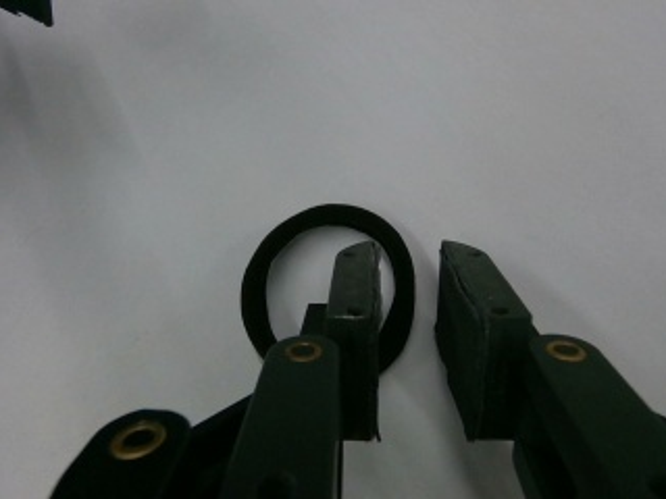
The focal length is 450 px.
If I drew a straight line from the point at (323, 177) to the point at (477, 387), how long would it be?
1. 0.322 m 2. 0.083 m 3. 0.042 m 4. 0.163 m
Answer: 2
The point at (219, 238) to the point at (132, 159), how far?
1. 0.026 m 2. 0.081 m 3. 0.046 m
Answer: 3
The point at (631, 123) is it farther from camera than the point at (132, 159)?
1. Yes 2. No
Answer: 2
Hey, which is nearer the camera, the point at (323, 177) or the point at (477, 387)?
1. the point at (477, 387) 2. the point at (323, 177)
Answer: 1
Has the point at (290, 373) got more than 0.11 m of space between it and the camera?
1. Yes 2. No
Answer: 2
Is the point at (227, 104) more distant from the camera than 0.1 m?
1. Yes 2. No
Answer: 1
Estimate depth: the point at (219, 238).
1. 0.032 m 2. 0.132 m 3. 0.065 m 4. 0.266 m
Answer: 2
